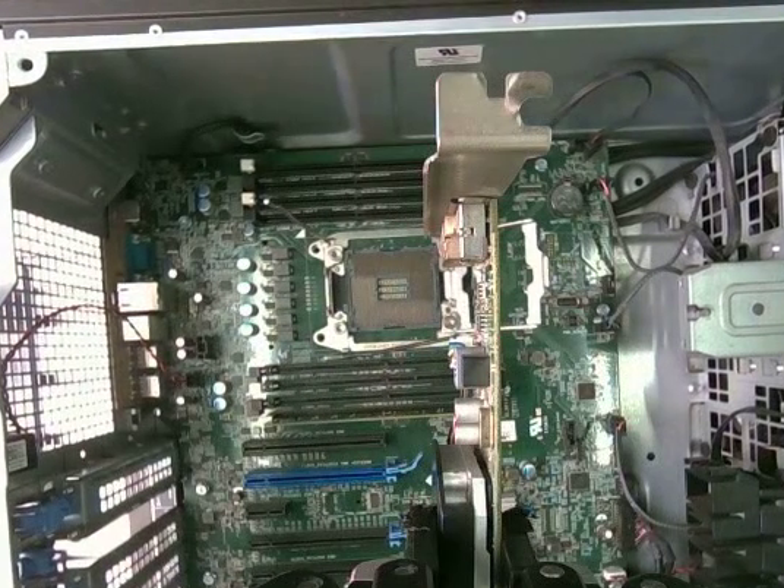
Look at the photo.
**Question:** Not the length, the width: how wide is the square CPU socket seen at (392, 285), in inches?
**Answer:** Close to 2.2 in.

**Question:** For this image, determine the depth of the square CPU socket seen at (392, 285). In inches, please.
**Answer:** About 14.4 in.

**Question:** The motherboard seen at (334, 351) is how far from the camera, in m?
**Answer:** I'd estimate 0.366 m.

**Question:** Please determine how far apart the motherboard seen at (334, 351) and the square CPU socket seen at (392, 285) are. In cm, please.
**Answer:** Around 5.6 cm, point to point.

